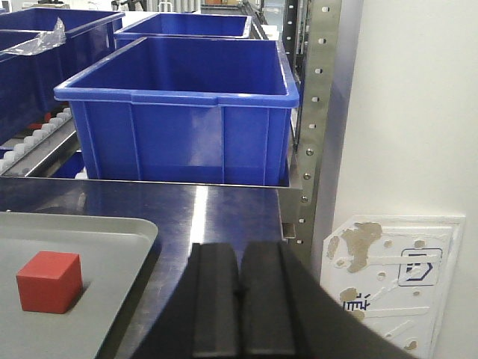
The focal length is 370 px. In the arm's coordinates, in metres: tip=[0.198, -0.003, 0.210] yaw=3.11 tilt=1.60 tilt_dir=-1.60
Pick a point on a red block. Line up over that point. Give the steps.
Red block: pixel (49, 280)
Spot straight below the gripper: below the image
Gap right in the image ≈ -0.147 m
Gap up in the image ≈ 0.142 m
Image right, in the arm's axes = (cos(yaw), sin(yaw)) = (cos(3.11), sin(3.11)) = (-1.000, 0.032)
Image up, in the arm's axes = (-sin(yaw), cos(yaw)) = (-0.032, -1.000)
Move = gap right × image right + gap up × image up = -0.147 × (-1.000, 0.032) + 0.142 × (-0.032, -1.000) = (0.142, -0.147) m
Goal = tip + move = (0.198, -0.003) + (0.142, -0.147) = (0.340, -0.150) m
Distance to move = √(0.142² + (-0.147)²) = 0.204 m
Lined up before moving (within 0.02 m)? 0.204 ≥ 0.02, so no
